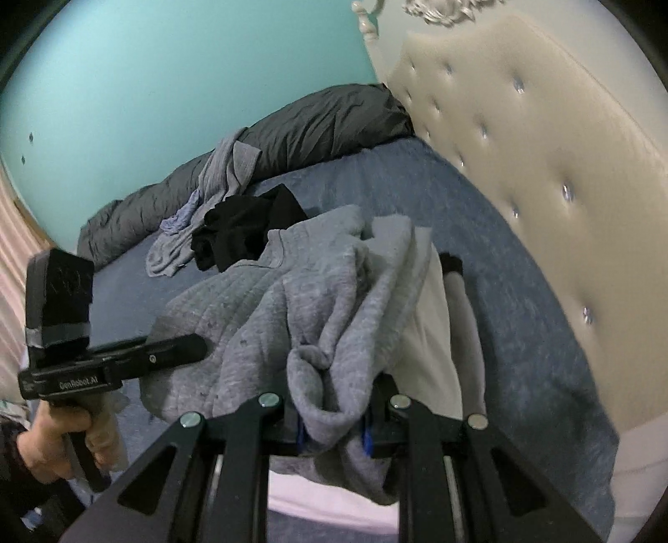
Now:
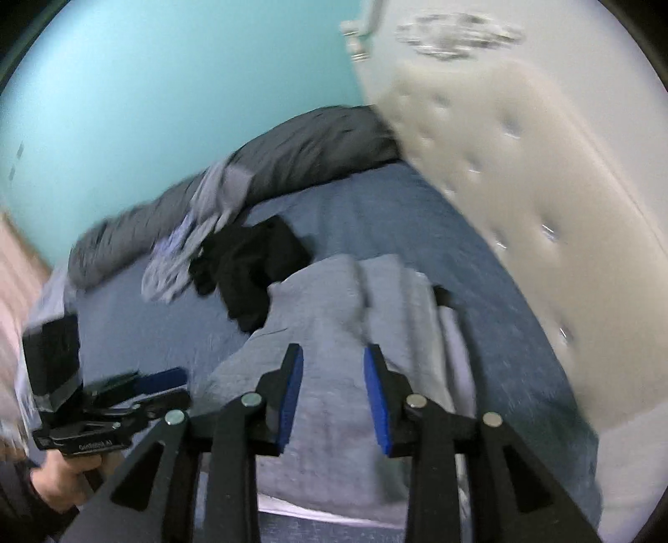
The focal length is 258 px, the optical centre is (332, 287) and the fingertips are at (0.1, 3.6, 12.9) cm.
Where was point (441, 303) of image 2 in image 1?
[449, 270]
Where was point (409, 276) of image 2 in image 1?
[412, 235]
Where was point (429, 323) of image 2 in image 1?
[436, 290]
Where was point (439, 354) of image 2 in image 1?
[446, 327]
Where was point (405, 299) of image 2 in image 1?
[406, 256]
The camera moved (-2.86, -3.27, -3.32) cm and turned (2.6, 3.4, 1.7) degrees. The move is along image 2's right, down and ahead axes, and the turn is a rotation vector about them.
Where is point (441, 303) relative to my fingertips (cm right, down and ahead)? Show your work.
Match in image 1: (449, 270)
Lens distortion: too large to triangulate
Depth by eye ≈ 29.8 cm
Right of the camera ≈ 13.4 cm
Down from the camera ≈ 2.0 cm
From the fingertips = (right, down, depth) − fingertips = (13.4, 2.0, 29.8) − (0.1, 3.6, 12.9) = (13.3, -1.6, 16.9) cm
Would the fingertips close on that exact spot? no
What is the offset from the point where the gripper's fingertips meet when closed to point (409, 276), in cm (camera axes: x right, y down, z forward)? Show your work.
Match in image 1: (412, 235)
Lens distortion: too large to triangulate
Depth by eye ≈ 30.2 cm
Right of the camera ≈ 9.3 cm
Down from the camera ≈ -1.3 cm
From the fingertips = (right, down, depth) − fingertips = (9.3, -1.3, 30.2) − (0.1, 3.6, 12.9) = (9.2, -4.9, 17.3) cm
Would the fingertips close on that exact spot? no
